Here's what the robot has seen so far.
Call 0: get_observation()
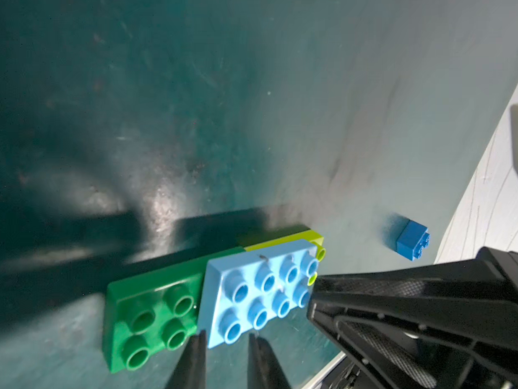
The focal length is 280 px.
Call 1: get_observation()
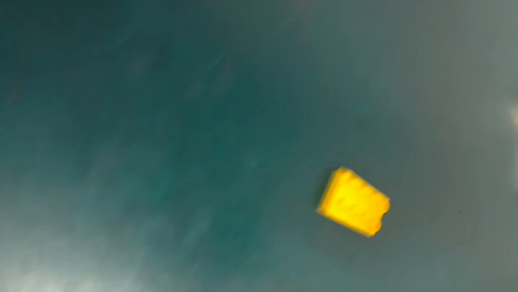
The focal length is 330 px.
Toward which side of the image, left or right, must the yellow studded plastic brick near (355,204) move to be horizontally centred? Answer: Left
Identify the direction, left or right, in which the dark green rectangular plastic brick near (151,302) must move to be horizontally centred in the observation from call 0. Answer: Right
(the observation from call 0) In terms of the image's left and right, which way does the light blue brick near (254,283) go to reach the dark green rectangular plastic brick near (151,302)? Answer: Left
